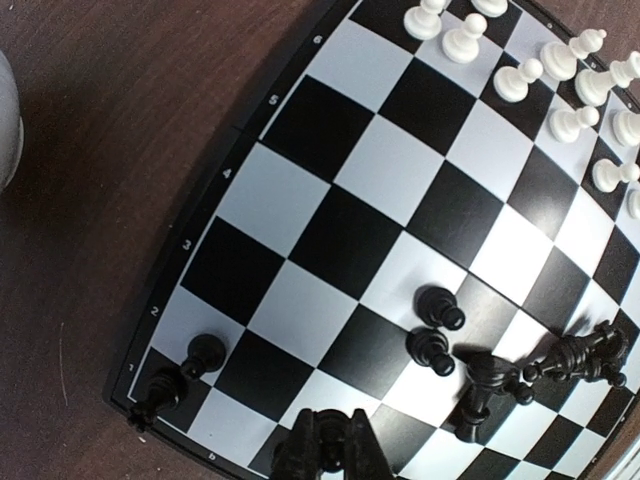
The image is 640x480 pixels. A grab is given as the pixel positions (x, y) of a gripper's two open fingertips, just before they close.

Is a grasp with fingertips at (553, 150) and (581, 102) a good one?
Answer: Yes

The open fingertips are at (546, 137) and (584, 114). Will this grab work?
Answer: Yes

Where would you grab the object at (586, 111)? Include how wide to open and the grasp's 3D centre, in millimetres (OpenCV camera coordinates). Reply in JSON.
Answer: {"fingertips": [[543, 93], [585, 161]], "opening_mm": 36, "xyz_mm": [104, -54, 116]}

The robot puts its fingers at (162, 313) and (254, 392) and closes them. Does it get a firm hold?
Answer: Yes

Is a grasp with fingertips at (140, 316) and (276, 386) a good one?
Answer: Yes

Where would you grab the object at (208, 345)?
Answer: [[189, 381], [221, 324]]

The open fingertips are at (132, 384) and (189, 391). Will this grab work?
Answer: Yes

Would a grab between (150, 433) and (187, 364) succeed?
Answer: Yes

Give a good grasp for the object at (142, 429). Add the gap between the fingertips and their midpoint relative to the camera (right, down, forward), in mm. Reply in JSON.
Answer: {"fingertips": [[128, 394], [196, 398]], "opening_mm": 33, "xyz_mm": [-70, 61, 120]}

